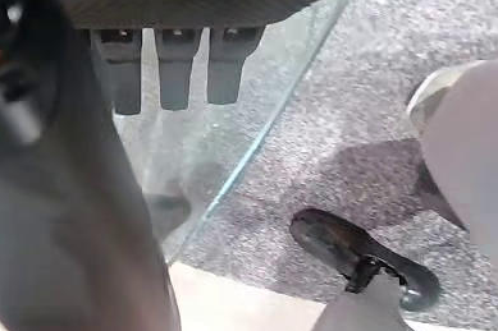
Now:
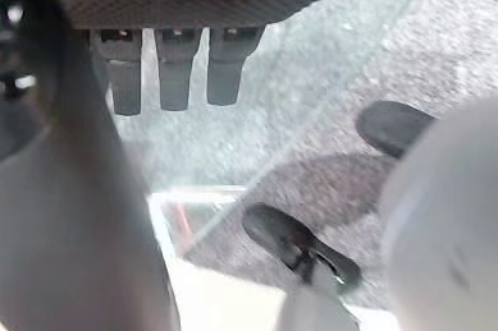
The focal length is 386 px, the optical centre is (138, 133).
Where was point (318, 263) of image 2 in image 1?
[380, 273]
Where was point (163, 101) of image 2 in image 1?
on the gripper
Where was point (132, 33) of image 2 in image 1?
on the gripper
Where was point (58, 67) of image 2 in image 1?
on the gripper
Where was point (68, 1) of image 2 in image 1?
on the gripper
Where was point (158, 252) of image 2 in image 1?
on the gripper
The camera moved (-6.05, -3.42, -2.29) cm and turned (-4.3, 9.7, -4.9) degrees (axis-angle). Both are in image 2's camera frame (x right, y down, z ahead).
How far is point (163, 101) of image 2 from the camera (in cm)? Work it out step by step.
Same point in image 1: it moves with the camera, so can't triangulate
Depth by eye ≈ 13.8 cm
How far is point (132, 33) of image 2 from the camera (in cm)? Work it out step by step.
Same point in image 1: it moves with the camera, so can't triangulate
Depth by eye ≈ 10.2 cm
